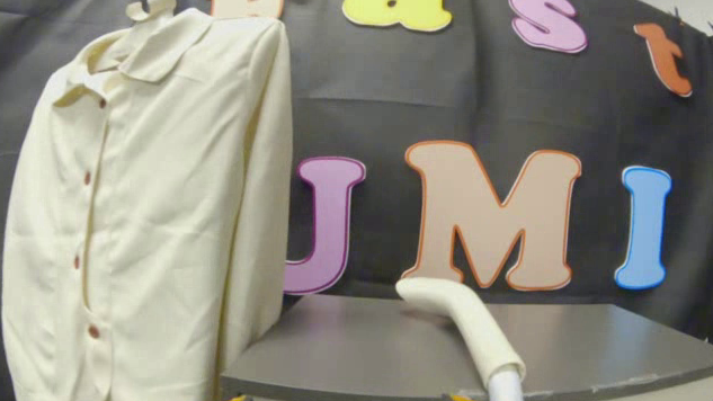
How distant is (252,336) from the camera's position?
324 millimetres

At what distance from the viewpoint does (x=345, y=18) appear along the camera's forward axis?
709 mm

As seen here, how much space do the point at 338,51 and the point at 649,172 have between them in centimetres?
72.5

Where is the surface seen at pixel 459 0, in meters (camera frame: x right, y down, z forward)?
(0.224, -0.527, 0.692)

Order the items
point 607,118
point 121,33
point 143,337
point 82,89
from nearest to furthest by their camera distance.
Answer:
point 143,337
point 82,89
point 121,33
point 607,118

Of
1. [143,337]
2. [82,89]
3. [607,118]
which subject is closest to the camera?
[143,337]

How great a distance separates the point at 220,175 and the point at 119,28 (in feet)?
2.50

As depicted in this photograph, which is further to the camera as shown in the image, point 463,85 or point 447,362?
point 463,85

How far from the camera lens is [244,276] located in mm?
319

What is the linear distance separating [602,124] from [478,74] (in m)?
0.29

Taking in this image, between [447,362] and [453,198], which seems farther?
[453,198]

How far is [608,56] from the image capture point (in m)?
0.65

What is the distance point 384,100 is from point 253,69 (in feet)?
1.25

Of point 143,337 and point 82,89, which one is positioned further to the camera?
point 82,89

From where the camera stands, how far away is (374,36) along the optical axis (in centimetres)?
70.0

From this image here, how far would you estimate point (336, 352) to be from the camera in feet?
1.00

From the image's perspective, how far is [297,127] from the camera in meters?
0.70

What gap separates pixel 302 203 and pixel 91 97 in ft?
1.46

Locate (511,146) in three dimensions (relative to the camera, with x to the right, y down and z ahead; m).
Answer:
(0.293, -0.125, 0.655)

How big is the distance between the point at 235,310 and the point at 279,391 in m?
0.11

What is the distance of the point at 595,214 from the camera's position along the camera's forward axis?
63.1cm

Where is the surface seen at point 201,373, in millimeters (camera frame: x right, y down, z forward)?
(-140, 170, 271)

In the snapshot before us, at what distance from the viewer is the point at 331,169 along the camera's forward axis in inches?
27.15
